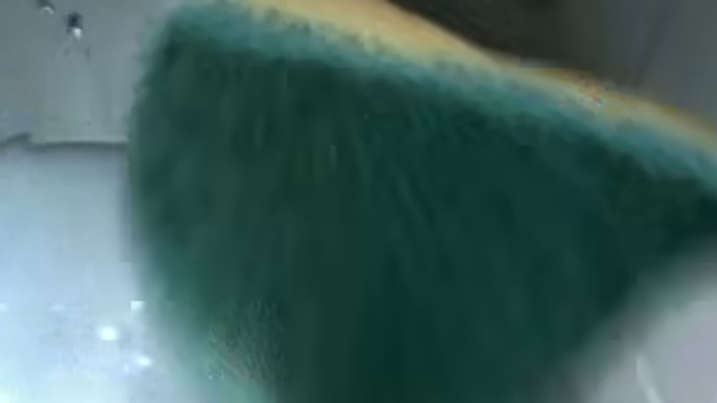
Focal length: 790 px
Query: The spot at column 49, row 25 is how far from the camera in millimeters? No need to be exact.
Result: about 125 mm
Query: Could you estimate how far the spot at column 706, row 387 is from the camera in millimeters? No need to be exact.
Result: about 133 mm
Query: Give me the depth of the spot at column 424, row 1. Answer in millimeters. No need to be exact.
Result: about 117 mm
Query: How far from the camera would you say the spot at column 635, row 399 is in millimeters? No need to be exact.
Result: about 135 mm
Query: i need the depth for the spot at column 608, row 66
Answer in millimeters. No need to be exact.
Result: about 118 mm
